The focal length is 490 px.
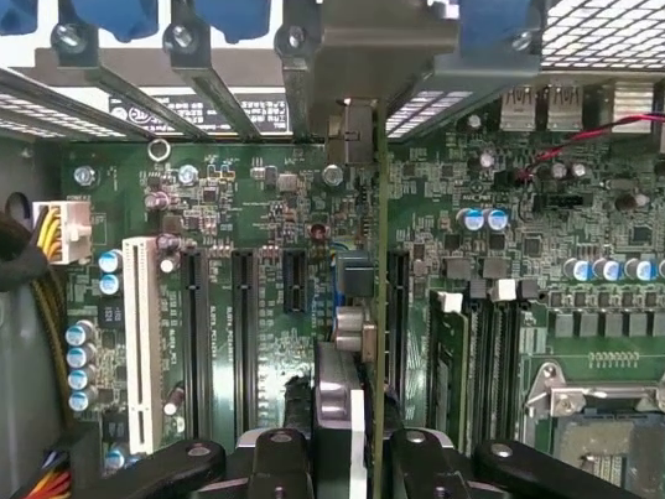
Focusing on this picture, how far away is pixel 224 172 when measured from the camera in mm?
195

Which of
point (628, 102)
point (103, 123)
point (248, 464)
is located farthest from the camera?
point (628, 102)

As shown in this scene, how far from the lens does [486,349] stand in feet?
0.671

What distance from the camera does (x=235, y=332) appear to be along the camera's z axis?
0.200 metres

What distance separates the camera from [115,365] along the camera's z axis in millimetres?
199

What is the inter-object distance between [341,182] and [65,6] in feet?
0.417

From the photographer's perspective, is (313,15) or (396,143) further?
(396,143)

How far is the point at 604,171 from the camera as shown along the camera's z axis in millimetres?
204

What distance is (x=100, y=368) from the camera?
0.651ft

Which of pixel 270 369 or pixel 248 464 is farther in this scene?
pixel 270 369

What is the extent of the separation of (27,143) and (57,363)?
8.9 centimetres

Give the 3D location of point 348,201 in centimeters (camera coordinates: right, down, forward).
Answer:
(0.6, -2.0, 19.9)

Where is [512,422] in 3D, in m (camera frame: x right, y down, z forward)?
(0.076, 0.073, 0.208)

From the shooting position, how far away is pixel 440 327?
7.70 inches

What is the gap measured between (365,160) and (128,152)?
116mm

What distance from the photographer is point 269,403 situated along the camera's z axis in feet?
0.672

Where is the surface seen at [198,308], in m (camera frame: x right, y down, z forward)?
(-0.055, 0.024, 0.197)

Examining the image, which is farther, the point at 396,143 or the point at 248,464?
the point at 396,143

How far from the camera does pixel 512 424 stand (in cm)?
20.8

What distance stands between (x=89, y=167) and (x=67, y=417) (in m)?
0.104

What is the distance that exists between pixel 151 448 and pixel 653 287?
218 mm

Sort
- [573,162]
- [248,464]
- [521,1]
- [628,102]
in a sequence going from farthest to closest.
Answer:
1. [573,162]
2. [628,102]
3. [248,464]
4. [521,1]

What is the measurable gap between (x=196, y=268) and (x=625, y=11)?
0.508 ft
